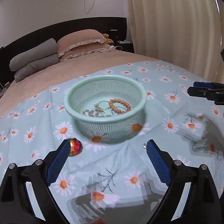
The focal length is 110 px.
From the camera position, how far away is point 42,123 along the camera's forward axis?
28.5cm

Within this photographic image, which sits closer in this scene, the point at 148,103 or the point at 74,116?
the point at 74,116

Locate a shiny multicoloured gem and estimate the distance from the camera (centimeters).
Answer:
(76, 149), 21.1 centimeters

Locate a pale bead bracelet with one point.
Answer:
(93, 112)

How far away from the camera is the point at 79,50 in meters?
1.130

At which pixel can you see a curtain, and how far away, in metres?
(168, 34), 0.906 metres

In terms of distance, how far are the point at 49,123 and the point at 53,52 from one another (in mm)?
1113

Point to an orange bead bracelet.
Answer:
[119,106]

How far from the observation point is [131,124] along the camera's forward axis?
27.4 centimetres

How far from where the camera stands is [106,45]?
1.198m

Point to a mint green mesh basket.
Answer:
(67, 103)

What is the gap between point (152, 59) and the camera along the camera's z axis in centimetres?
80.9

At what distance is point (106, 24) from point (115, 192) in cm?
204.8

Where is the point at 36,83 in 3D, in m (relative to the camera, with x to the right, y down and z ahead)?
(-0.541, -0.208, 0.608)

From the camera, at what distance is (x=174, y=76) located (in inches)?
18.77

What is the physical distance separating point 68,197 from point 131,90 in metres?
0.317

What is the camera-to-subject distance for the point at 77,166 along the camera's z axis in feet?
0.635

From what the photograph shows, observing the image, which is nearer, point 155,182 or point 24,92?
point 155,182

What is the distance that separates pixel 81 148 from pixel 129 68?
0.517 m

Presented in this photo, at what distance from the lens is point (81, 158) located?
0.209 m

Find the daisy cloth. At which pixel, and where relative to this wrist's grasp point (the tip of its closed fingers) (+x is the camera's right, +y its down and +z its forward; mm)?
[22,138], offset (-286, 51, 116)

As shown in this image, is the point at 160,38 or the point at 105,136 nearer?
the point at 105,136

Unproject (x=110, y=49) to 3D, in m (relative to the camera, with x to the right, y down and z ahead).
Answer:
(-0.013, -0.739, 1.097)
